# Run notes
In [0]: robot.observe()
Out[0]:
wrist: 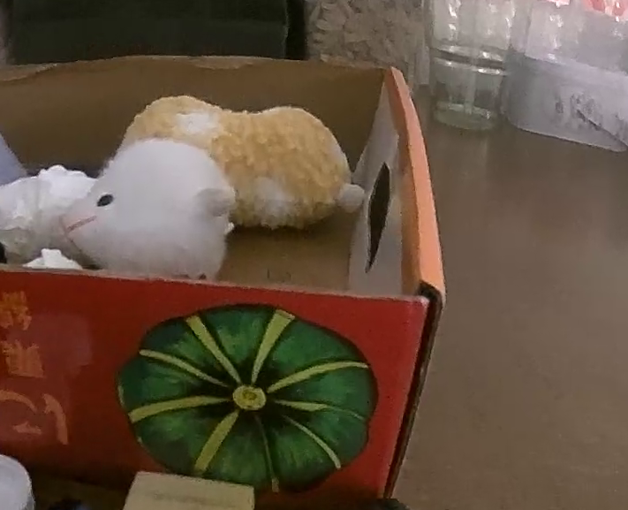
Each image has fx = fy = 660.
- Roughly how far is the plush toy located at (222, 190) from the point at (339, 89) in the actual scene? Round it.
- ~13 centimeters
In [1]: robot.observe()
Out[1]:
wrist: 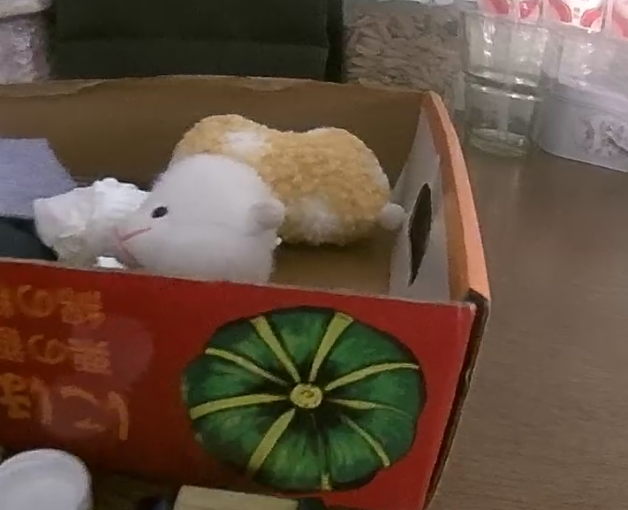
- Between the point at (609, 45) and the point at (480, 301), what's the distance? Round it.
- ~52 centimeters
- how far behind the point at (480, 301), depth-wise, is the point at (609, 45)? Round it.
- ~41 centimeters
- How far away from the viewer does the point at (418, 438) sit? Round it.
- ~16 centimeters
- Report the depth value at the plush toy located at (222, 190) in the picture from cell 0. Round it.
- ~24 centimeters
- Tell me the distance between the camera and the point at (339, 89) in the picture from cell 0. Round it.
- ~34 centimeters
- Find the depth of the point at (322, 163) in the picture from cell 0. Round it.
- ~29 centimeters
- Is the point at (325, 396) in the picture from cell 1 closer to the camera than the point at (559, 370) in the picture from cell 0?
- yep
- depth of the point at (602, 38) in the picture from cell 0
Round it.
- ~55 centimeters
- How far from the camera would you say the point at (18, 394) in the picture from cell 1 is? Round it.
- ~17 centimeters
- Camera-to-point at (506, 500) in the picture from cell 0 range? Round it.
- ~18 centimeters
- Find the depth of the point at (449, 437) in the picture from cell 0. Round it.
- ~20 centimeters
